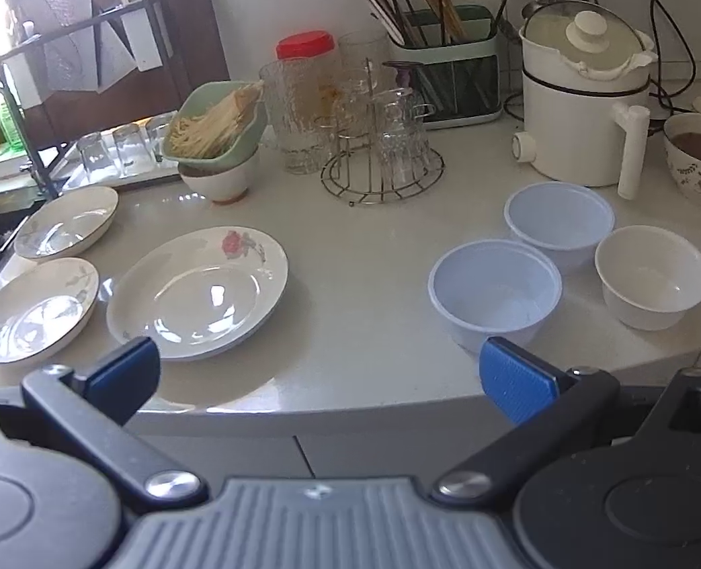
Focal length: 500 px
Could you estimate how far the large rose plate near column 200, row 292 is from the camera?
about 0.525 metres

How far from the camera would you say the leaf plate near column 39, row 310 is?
about 0.539 metres

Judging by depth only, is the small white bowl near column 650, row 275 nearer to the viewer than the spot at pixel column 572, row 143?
yes

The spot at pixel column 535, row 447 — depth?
about 0.068 metres

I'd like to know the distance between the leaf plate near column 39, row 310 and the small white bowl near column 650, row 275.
about 0.698 metres

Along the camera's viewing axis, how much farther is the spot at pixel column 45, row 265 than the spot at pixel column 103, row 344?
about 0.076 metres

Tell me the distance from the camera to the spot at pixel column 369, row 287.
about 0.501 metres

